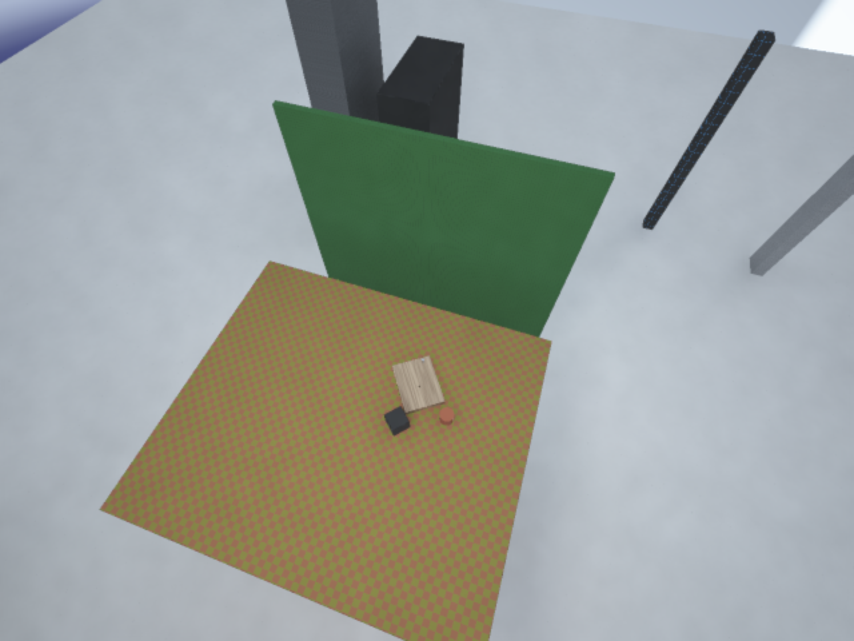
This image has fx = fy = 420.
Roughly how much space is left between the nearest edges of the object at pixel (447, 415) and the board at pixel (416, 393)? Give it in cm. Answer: 2.1 centimetres
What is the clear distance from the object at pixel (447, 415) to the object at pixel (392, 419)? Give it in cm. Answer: 7.6 centimetres
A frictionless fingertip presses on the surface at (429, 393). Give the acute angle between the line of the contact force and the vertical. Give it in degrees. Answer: 0 degrees
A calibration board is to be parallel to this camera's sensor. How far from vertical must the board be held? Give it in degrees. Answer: 59 degrees
